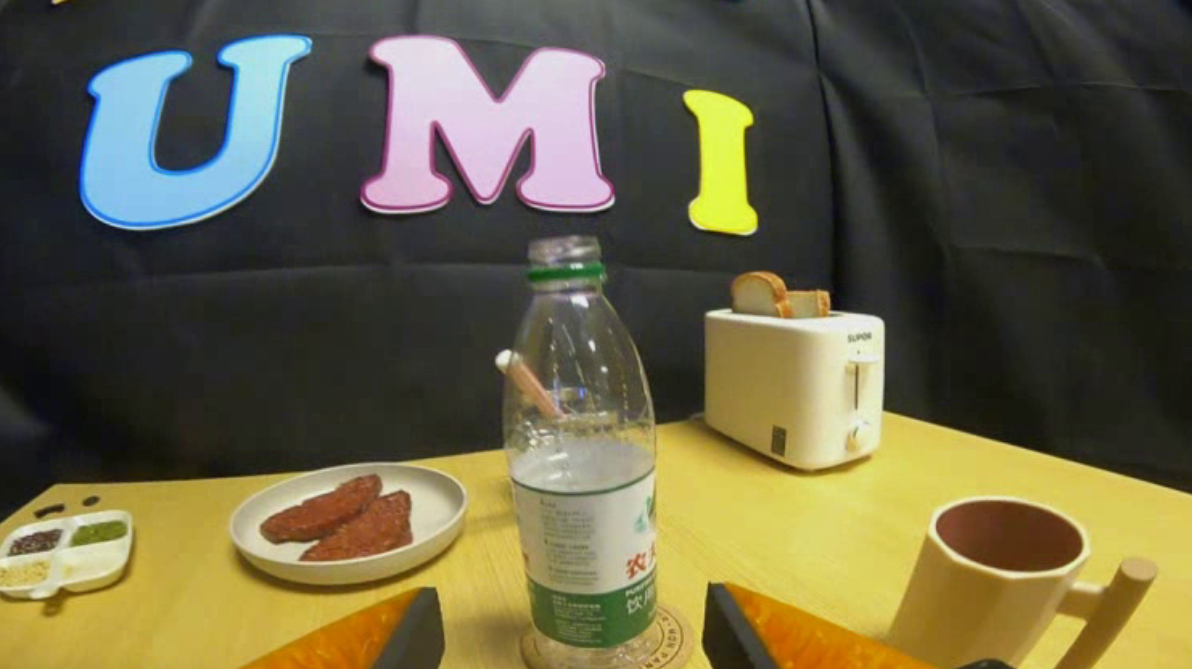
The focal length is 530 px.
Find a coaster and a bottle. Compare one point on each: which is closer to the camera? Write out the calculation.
Coaster: at (673, 655), depth ≈ 23.1 cm
Bottle: at (584, 471), depth ≈ 19.1 cm
Comparison: 19.1 < 23.1
Closer: bottle
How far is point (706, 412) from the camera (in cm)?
62.0
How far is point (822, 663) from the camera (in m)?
0.090
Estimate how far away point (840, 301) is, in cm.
100.2
